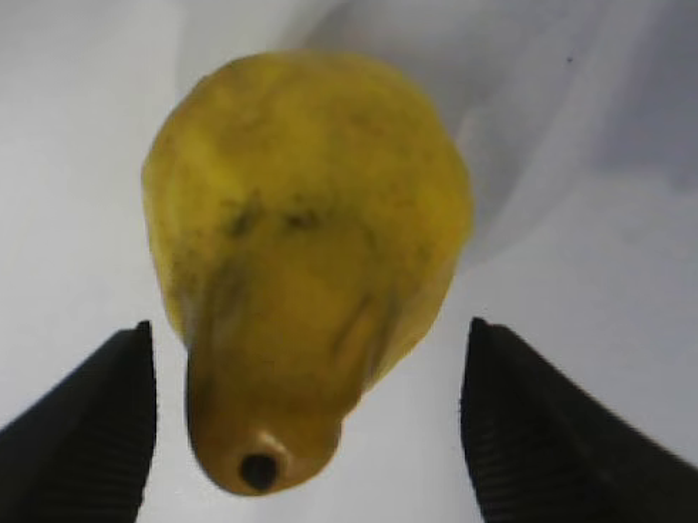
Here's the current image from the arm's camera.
Forward gap along the gripper's axis between gripper tips and the banana at pixel (306, 178)?

0.012 m

Tell me whether the hand should shift up or down, as the wrist camera sees it, to point at the banana at pixel (306, 178).
(A) down (B) up

(B) up

